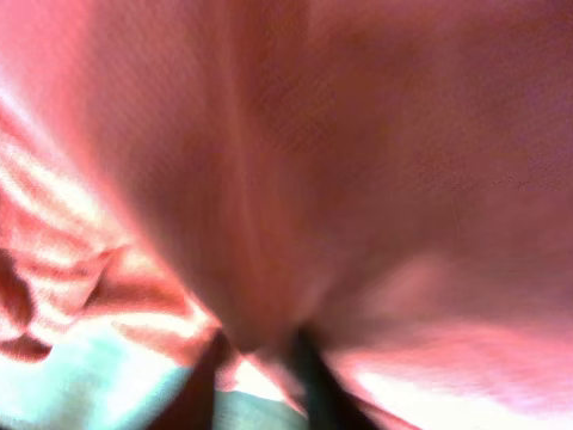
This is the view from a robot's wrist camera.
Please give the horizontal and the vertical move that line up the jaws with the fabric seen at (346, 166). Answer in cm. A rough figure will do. 2 centimetres right; 4 centimetres up
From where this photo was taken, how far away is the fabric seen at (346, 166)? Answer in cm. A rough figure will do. 10 centimetres
